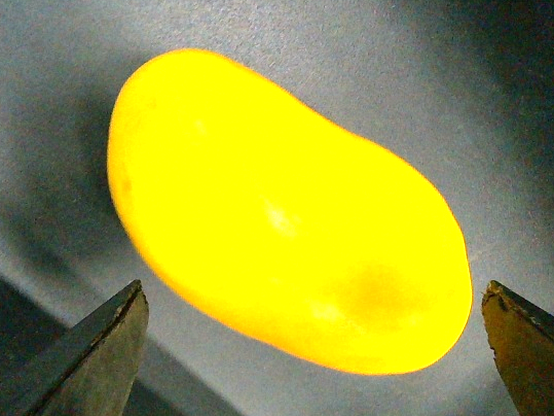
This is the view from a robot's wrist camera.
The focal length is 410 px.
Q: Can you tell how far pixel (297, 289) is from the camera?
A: approx. 87 millimetres
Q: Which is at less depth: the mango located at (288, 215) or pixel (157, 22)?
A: the mango located at (288, 215)
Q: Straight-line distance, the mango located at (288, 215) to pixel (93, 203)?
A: approx. 68 millimetres
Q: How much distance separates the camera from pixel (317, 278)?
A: approx. 87 millimetres
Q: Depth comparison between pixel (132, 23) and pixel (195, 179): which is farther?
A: pixel (132, 23)
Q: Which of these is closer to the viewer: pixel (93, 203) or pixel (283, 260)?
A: pixel (283, 260)
